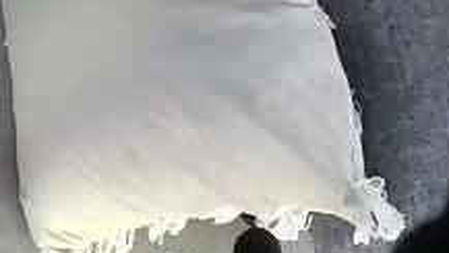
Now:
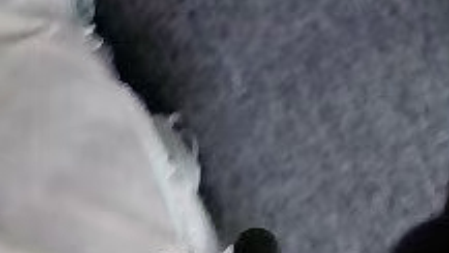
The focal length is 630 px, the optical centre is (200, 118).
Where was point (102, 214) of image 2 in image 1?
[315, 126]
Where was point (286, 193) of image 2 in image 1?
[421, 154]
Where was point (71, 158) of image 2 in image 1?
[306, 87]
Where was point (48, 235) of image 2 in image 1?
[279, 129]
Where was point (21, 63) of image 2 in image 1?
[291, 21]
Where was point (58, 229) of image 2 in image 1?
[287, 127]
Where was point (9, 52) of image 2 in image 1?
[285, 13]
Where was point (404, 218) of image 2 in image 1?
out of view
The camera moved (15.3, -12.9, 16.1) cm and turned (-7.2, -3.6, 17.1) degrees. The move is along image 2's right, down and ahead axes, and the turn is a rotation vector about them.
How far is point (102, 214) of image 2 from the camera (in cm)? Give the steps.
Same point in image 1: (315, 126)
Lens distortion: small
With the camera's turn undone = (315, 126) rotated by (7.2, 3.6, -17.1) degrees = (343, 6)
Shift in x = 343 - 102 = 241 px
Pixels from centre = 343 - 200 = 143 px
Depth = (focal length * move right - pixels from centre * move ahead) / shift = (630 * 15.3 - 143 * 16.1) / 241 = (9639 - 2302.3) / 241 = 7336.7 / 241 = 30.4 cm
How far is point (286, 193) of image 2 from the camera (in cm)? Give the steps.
Same point in image 1: (421, 154)
Lens distortion: small
With the camera's turn undone = (421, 154) rotated by (7.2, 3.6, -17.1) degrees = (457, 1)
Shift in y = 1 - 193 = -192 px
Pixels from centre = 1 - 118 = -117 px
Depth = (focal length * move down - pixels from centre * move ahead) / shift = (630 * (-12.9) - (-117) * 16.1) / (-192) = (-8127 - (-1883.7)) / (-192) = -6243.3 / (-192) = 32.5 cm
